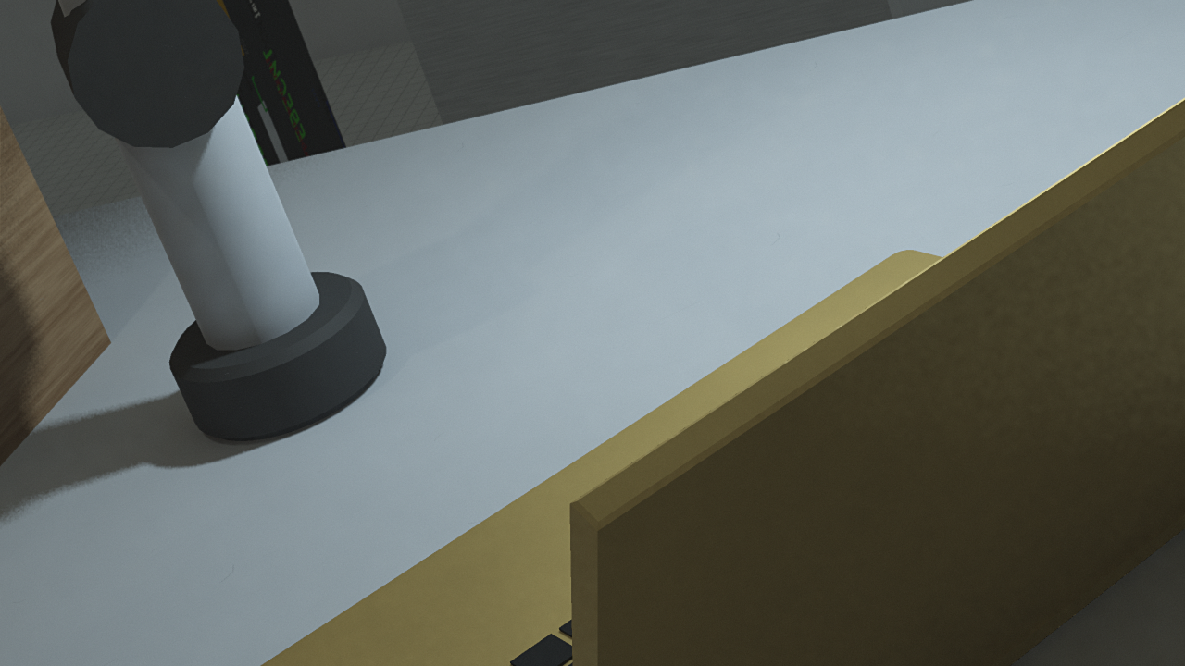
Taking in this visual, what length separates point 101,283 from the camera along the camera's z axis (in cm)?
109.4

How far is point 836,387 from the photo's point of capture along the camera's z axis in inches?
16.45

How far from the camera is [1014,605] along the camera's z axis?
56.9 centimetres

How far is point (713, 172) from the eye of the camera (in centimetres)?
97.1

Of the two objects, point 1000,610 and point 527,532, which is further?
point 527,532

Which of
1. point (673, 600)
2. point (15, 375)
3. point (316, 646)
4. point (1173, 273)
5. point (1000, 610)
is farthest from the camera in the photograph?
point (15, 375)

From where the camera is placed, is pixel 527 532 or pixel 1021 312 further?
pixel 527 532

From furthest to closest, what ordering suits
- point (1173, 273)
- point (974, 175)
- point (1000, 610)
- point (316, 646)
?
1. point (974, 175)
2. point (316, 646)
3. point (1000, 610)
4. point (1173, 273)

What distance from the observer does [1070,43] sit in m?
0.97

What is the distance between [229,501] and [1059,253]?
1.506ft

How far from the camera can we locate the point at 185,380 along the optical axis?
0.87 m

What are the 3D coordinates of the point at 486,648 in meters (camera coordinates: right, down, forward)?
(-0.033, 0.097, 0.663)

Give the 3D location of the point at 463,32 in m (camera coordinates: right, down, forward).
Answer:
(-0.135, -0.313, 2.242)

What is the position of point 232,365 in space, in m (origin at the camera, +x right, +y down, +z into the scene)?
(-0.143, 0.013, 0.858)

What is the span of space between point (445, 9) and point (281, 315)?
140.5 centimetres

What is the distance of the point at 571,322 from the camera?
87.9 cm

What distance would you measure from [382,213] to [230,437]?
21.4 cm

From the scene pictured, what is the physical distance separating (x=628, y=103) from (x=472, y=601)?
1.469ft

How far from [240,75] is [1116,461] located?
400 mm

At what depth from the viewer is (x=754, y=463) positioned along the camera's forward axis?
0.41 meters

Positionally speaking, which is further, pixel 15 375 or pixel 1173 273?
pixel 15 375

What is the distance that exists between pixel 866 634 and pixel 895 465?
6.6 cm

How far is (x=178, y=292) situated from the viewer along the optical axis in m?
1.05
